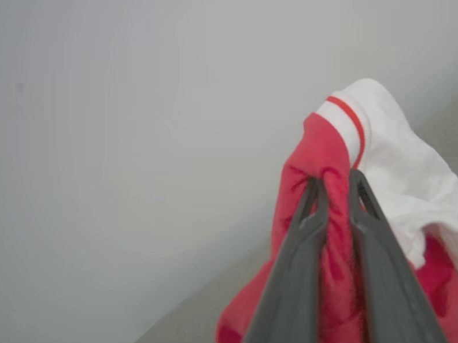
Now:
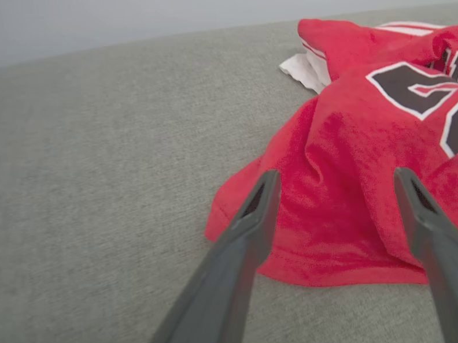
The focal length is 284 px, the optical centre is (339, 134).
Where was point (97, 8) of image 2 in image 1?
[232, 218]
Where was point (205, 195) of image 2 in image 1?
out of view
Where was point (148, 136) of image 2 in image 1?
out of view
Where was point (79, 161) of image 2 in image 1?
out of view
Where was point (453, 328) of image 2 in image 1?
on the gripper
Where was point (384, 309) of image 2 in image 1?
out of view
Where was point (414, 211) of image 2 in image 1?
on the gripper
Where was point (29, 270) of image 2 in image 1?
out of view
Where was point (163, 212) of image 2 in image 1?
out of view
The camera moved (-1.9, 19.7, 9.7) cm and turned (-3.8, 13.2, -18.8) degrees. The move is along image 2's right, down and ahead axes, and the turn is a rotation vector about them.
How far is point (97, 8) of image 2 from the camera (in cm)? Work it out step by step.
Match in image 1: (232, 218)
Lens distortion: too large to triangulate
Estimated depth ≈ 35.9 cm
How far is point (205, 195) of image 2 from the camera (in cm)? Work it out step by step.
Match in image 1: out of view, so can't triangulate
Estimated depth ≈ 18.2 cm
